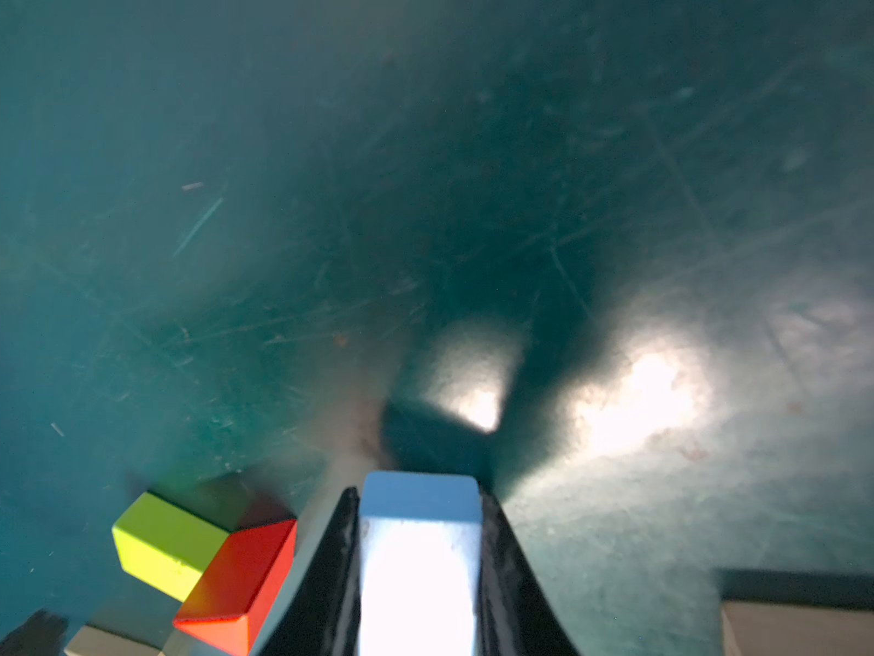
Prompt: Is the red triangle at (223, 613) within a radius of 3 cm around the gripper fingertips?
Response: no

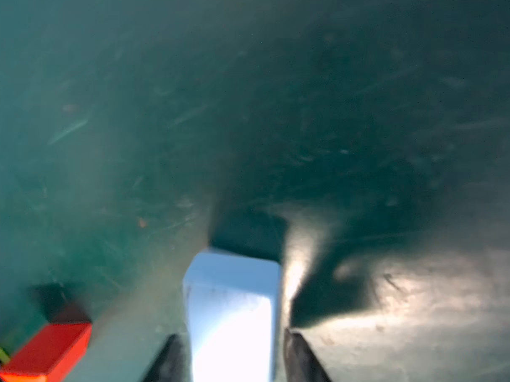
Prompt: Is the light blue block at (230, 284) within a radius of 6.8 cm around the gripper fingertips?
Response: yes

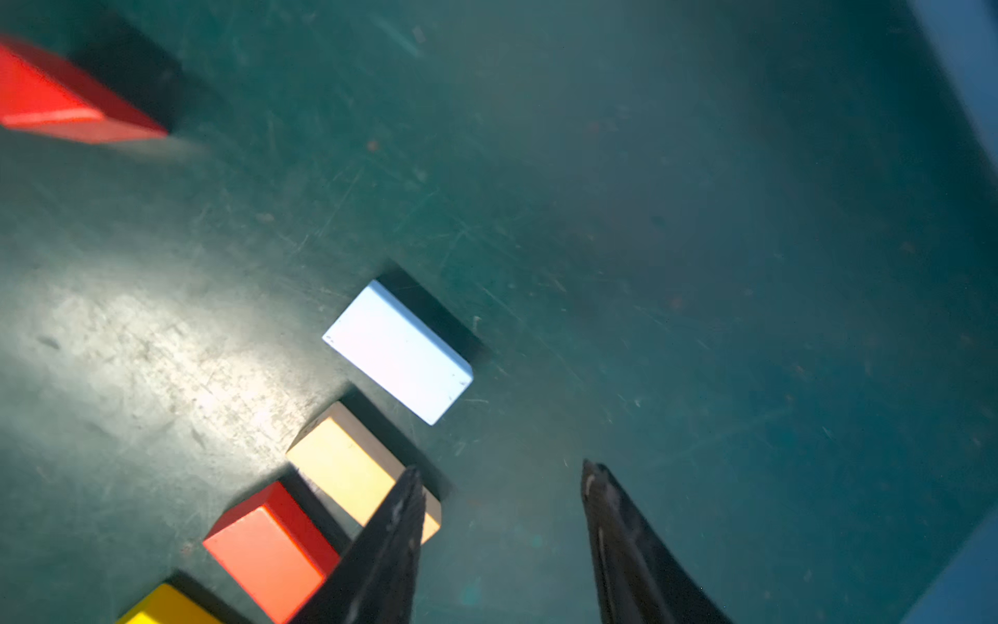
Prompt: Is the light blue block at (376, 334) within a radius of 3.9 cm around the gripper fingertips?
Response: no

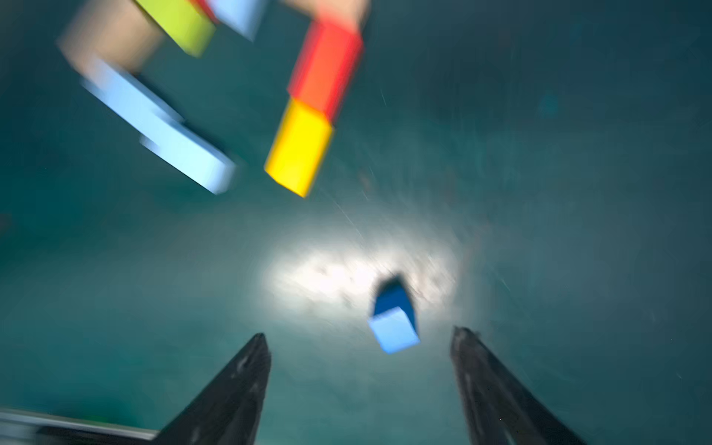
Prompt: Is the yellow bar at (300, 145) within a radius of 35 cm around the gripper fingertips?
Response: yes

